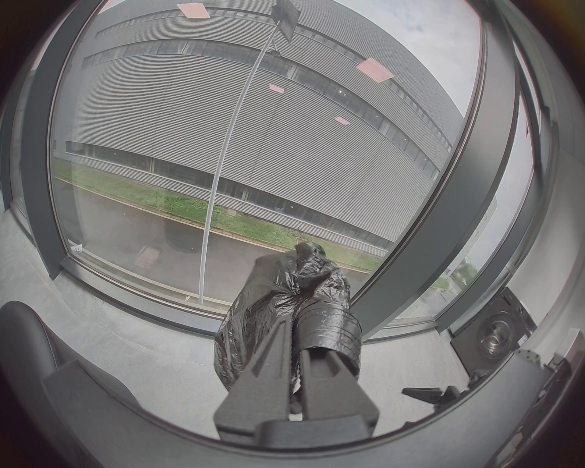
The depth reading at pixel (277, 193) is 38.1 cm.
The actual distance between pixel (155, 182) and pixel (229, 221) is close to 22.7 cm.
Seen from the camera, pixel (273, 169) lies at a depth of 35.0 cm.
